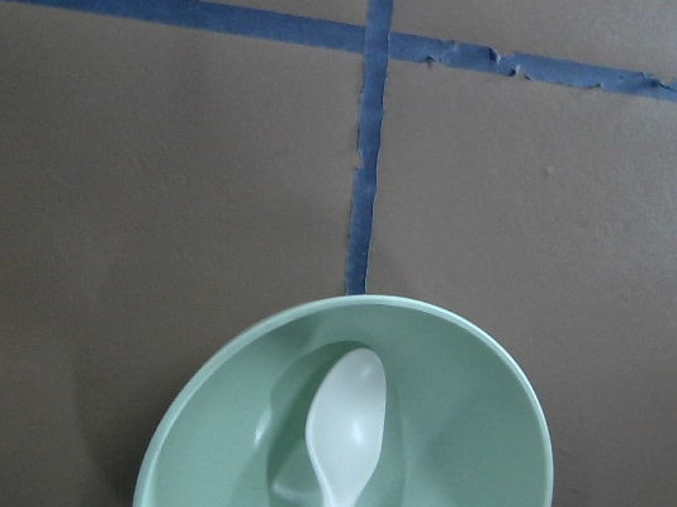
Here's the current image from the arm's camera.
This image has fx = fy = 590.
From this vantage point, how far off is the spot at [397, 491]?
23.3 cm.

From this vantage point, how far off is the spot at [350, 307]?
18.5 cm.

From this vantage point, how far off is the spot at [393, 250]?
23.4 cm.

From this vantage point, how far off is the spot at [388, 193]?
23.1 cm.

From this vantage point, how far off is the spot at [304, 432]?
21.7 cm.

From this vantage point, how far off is the spot at [434, 32]?
22.9 cm.

What is the distance between the camera and the spot at [142, 293]?
21.1 cm.

Now find how far the spot at [142, 293] is from the spot at [304, 432].
7.8 cm.

